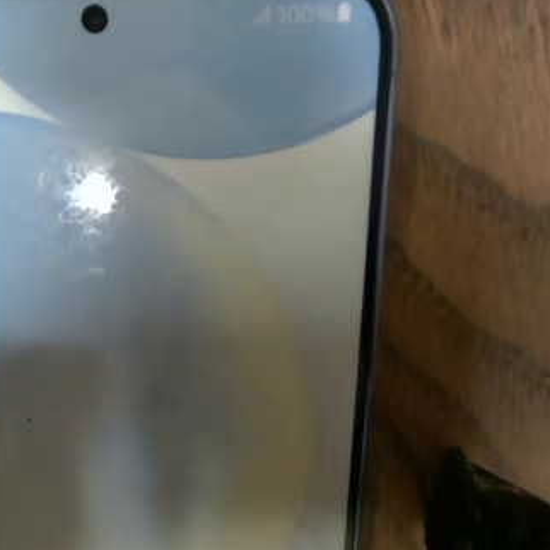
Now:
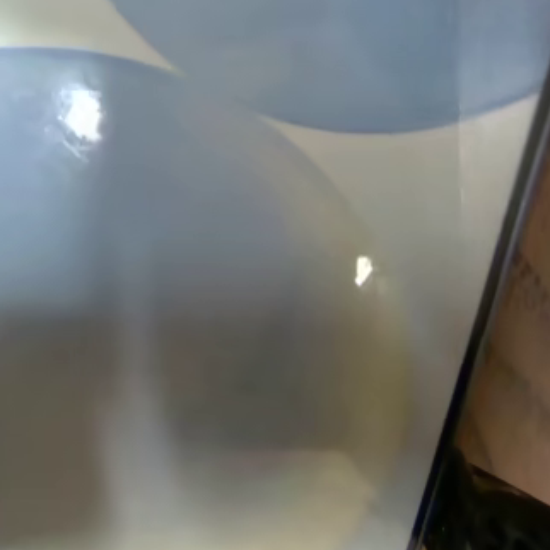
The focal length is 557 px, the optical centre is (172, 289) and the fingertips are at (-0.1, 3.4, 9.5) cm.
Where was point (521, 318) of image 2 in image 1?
[422, 324]
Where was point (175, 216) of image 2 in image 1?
[74, 244]
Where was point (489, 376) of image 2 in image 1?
[404, 385]
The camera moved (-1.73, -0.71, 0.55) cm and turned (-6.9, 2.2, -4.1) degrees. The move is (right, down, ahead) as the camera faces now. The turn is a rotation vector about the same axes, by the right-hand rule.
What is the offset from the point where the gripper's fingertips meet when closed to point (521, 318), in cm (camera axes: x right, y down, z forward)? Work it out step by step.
In image 1: (422, 324)
Lens distortion: small
Corrected for the turn = (422, 324) rotated by (6.9, -2.2, 4.1) degrees = (396, 274)
Disparity in x = 396 - 521 = -125 px
Pixels from centre = 396 - 172 = 224 px
Depth = (focal length * move right - pixels from centre * move ahead) / disparity = (557 * (-1.73) - 224 * 0.55) / (-125) = (-963.61 - 123.2) / (-125) = -1086.81 / (-125) = 8.7 cm
Right of the camera = (x - centre x) * depth / focal length = (521 - 172) * 8.7 / 557 = 5.5 cm
Down from the camera = (y - centre y) * depth / focal length = (318 - 289) * 8.7 / 557 = 0.5 cm
Offset = (right, down, depth) - fingertips = (5.5, 0.5, 8.7) - (-0.1, 3.4, 9.5) = (5.6, -2.9, -0.8) cm
Between the fingers? no
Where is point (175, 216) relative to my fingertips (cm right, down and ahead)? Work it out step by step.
In image 1: (74, 244)
Lens distortion: small
Corrected for the turn = (74, 244) rotated by (6.9, -2.2, 4.1) degrees = (56, 167)
Disparity in x = 56 - 175 = -119 px
Pixels from centre = 56 - 172 = -116 px
Depth = (focal length * move right - pixels from centre * move ahead) / disparity = (557 * (-1.73) - (-116) * 0.55) / (-119) = (-963.61 - (-63.8)) / (-119) = -899.81 / (-119) = 7.6 cm
Right of the camera = (x - centre x) * depth / focal length = (175 - 172) * 7.6 / 557 = 0.0 cm
Down from the camera = (y - centre y) * depth / focal length = (216 - 289) * 7.6 / 557 = -1.0 cm
Offset = (right, down, depth) - fingertips = (0.0, -1.0, 7.6) - (-0.1, 3.4, 9.5) = (0.1, -4.4, -1.9) cm
Between the fingers? no
